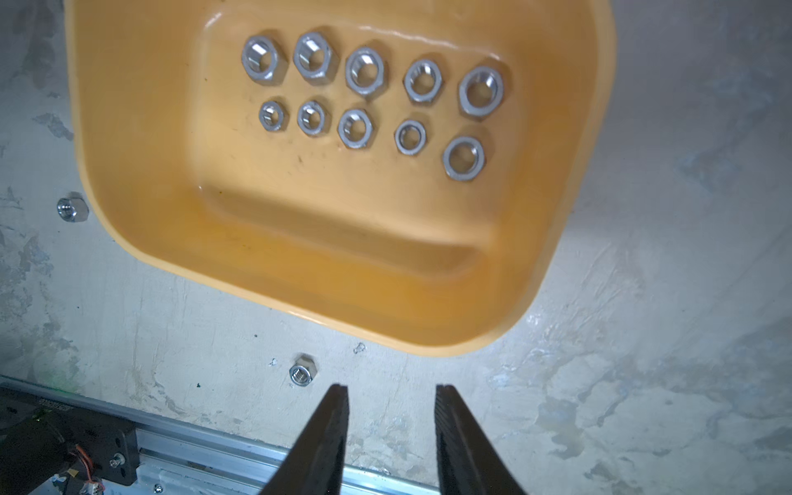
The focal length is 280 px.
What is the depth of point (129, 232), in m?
0.16
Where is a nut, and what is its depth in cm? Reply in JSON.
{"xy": [303, 371], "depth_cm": 22.9}
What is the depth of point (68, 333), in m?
0.28
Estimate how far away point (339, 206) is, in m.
0.20
